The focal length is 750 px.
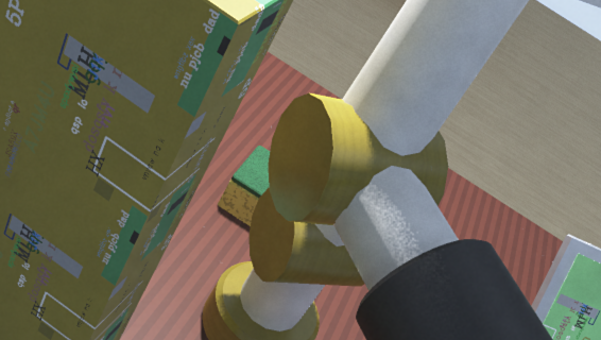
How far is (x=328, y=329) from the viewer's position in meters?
0.613

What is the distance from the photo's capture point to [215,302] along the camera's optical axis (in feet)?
1.781

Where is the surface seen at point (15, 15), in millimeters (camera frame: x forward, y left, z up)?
(284, 107, 58)

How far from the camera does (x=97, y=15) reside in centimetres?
26.9

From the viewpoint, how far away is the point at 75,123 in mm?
297

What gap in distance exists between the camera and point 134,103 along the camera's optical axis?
281 mm

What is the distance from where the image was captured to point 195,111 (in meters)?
0.271

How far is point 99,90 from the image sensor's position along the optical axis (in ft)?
0.934

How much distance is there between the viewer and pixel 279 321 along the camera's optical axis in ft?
1.751

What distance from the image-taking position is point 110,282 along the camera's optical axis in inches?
13.01

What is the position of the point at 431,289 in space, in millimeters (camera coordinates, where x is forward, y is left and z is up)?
(317, -55, -50)

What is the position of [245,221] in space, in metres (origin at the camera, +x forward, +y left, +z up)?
(0.656, 0.048, -0.045)
